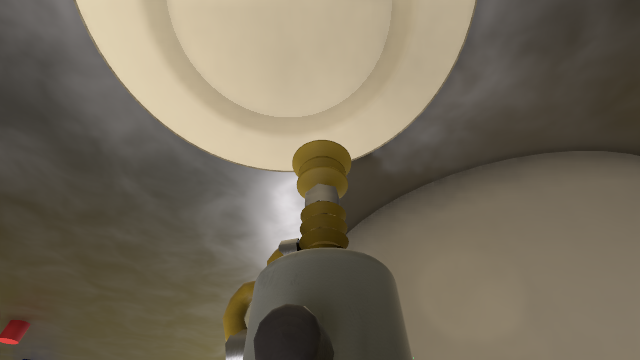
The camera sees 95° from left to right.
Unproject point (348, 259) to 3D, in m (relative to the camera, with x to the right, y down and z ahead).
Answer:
(0.007, 0.019, 0.070)

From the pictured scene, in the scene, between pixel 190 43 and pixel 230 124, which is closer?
pixel 190 43

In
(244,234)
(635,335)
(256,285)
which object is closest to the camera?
(256,285)

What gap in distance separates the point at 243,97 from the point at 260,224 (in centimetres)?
15.3

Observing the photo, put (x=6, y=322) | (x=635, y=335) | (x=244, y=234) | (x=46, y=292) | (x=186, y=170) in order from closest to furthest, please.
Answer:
1. (x=635, y=335)
2. (x=186, y=170)
3. (x=244, y=234)
4. (x=46, y=292)
5. (x=6, y=322)

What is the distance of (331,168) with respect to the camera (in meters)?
0.109

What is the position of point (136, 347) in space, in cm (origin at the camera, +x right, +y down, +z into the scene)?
(-35.9, 32.8, 57.8)

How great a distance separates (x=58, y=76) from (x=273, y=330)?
0.833 feet

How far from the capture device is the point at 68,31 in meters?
0.186

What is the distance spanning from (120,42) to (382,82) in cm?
16.3

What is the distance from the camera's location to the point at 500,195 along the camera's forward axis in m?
0.236

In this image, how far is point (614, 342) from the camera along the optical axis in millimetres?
149

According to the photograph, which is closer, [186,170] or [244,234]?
[186,170]

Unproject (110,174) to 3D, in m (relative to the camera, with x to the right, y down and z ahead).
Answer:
(-0.191, -0.005, 0.268)

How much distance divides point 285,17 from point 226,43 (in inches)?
1.63

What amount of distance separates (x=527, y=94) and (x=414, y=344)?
198 millimetres

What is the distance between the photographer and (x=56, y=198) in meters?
0.289

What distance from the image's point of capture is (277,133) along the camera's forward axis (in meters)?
0.225

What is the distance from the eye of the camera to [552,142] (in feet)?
0.821

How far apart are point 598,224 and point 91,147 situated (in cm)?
38.4

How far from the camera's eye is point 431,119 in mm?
233

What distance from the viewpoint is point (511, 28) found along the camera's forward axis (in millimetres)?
188

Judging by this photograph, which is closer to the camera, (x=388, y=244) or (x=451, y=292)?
(x=451, y=292)
